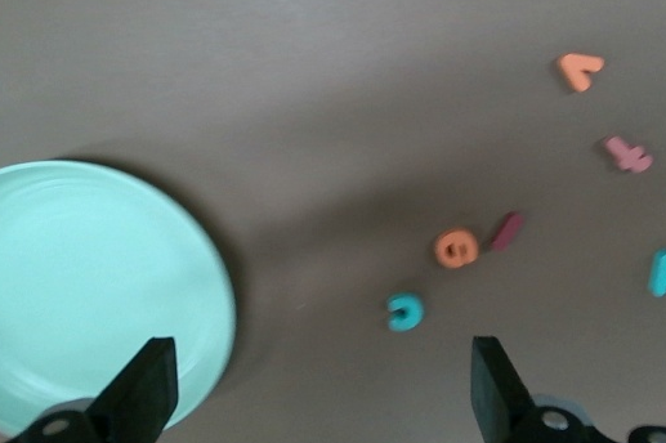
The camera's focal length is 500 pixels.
The approach-axis offset between the TCP and the green plate at (x=74, y=263) is 6.1in.
To be in line with the green plate at (x=74, y=263), the fingertips should slide 6.8in to the left.
